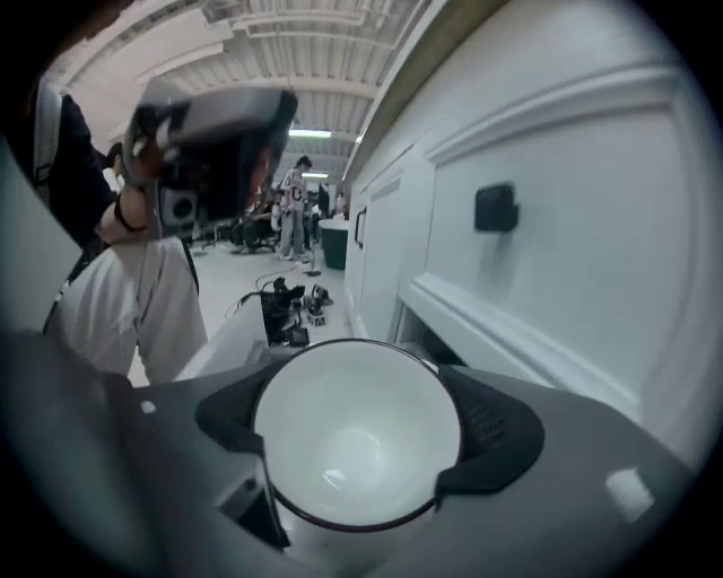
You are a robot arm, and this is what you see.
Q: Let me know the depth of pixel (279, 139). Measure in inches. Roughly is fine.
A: 4
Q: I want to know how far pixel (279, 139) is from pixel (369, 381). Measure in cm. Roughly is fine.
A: 17
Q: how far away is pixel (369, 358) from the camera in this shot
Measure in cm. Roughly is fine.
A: 8
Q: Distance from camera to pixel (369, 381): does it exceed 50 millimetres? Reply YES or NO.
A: YES
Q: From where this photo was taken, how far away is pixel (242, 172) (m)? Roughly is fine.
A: 0.09
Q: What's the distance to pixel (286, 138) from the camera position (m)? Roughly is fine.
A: 0.10
